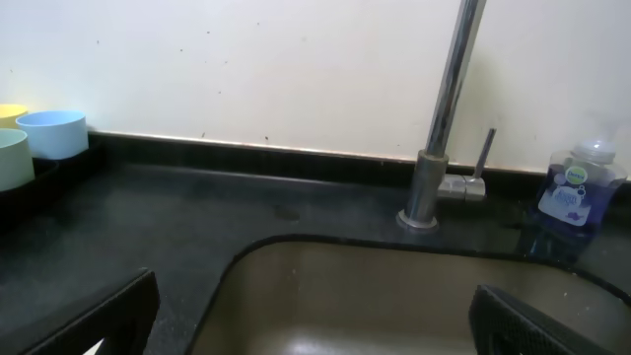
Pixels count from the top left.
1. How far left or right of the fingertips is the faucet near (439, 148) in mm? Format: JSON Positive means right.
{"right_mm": 142}
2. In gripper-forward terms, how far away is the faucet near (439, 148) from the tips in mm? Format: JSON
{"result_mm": 288}
